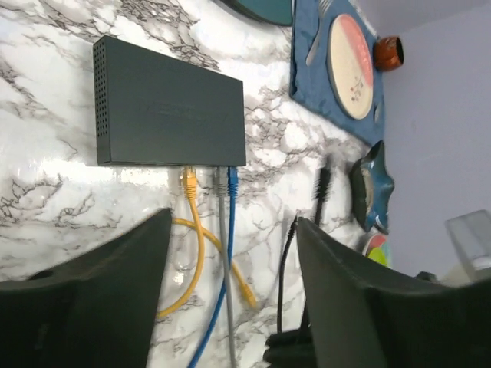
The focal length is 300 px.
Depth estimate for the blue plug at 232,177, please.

34.2 centimetres

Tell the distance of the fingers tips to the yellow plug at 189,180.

15.8 centimetres

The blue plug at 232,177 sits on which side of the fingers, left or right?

left

